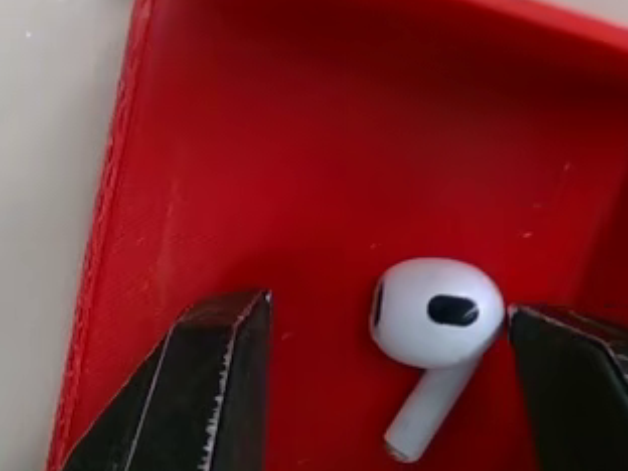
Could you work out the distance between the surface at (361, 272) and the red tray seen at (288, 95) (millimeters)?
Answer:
25 millimeters.
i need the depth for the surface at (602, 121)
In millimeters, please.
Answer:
107 millimeters.
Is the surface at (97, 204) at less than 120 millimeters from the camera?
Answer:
Yes.
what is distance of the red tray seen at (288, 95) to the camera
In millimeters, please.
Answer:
99 millimeters.
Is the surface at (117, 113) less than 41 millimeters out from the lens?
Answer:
No.
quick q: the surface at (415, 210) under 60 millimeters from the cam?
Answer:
No.
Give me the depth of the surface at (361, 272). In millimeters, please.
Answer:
107 millimeters.
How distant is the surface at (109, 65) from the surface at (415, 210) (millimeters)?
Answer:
43 millimeters.
